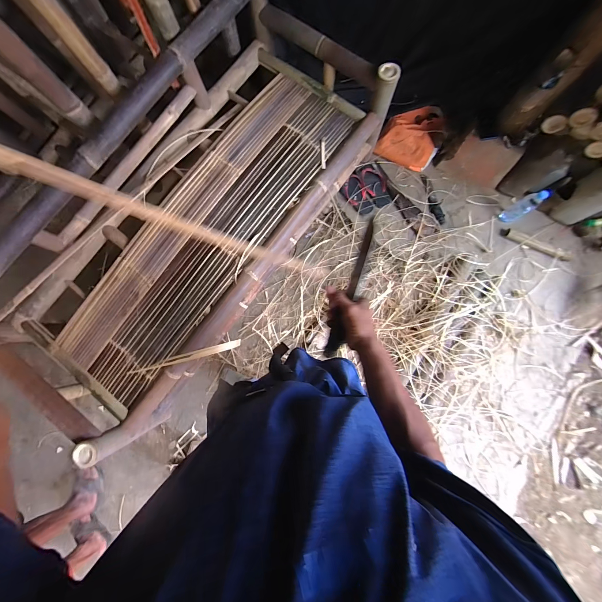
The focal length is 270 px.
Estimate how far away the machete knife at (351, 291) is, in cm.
51.0
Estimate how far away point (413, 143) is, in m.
1.301
